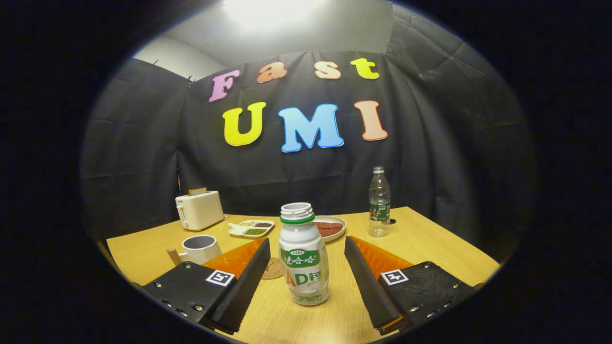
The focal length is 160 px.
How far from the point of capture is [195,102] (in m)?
1.008

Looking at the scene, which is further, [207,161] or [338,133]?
[207,161]

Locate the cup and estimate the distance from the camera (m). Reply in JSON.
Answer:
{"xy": [200, 249], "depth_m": 0.187}

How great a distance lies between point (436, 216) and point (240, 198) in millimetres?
1180

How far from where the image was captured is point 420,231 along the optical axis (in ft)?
1.186

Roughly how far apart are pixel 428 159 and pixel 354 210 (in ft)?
1.815

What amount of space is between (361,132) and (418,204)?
0.585 metres

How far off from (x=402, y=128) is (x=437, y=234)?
743 millimetres

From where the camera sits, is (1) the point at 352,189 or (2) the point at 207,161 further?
(2) the point at 207,161

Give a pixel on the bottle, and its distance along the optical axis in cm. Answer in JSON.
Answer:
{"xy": [304, 258], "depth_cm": 13.6}

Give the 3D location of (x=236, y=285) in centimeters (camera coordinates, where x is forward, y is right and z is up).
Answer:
(6.2, -4.3, -7.2)

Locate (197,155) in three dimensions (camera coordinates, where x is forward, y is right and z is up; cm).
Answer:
(99.1, -88.8, 20.4)

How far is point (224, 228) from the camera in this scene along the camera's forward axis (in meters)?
0.548

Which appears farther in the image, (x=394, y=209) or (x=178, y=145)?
(x=178, y=145)

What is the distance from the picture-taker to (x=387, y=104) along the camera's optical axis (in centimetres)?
80.2

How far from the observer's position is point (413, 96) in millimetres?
687

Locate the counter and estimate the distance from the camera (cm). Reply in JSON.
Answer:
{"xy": [430, 248], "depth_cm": 25.4}

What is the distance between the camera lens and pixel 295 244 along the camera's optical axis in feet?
0.459

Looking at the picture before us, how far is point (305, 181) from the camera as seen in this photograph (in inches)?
34.06

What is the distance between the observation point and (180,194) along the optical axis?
1.010 meters
